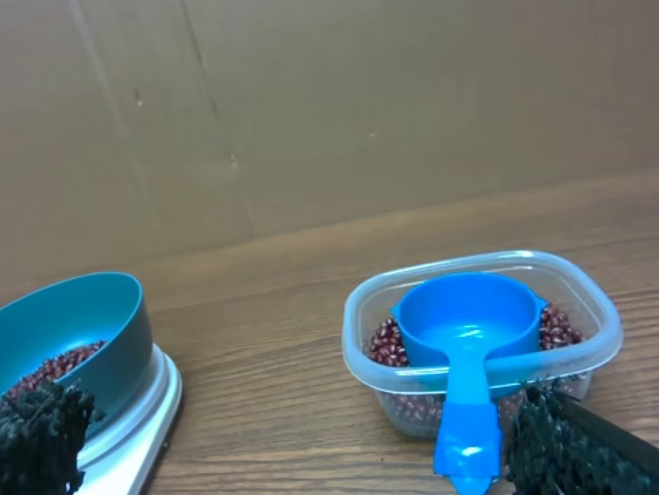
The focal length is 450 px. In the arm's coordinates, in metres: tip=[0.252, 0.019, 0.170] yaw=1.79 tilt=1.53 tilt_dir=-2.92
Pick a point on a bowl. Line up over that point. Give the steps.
Bowl: pixel (35, 349)
Spot straight below the gripper: below the picture
Error right in the picture: about -0.277 m
Error up in the picture: about 0.241 m
Picture right, in the arm's axes = (cos(yaw), sin(yaw)) = (cos(1.79), sin(1.79)) = (-0.217, 0.976)
Picture up, in the arm's axes = (-sin(yaw), cos(yaw)) = (-0.976, -0.217)
Move = error right * picture right + error up * picture up = -0.277 * (-0.217, 0.976) + 0.241 * (-0.976, -0.217) = (-0.175, -0.323) m
Goal = tip + move = (0.252, 0.019) + (-0.175, -0.323) = (0.077, -0.304) m
Distance to move = sqrt((-0.175)^2 + (-0.323)^2) = 0.367 m
Already lined up (within 0.02 m)? 0.367 >= 0.02, so no
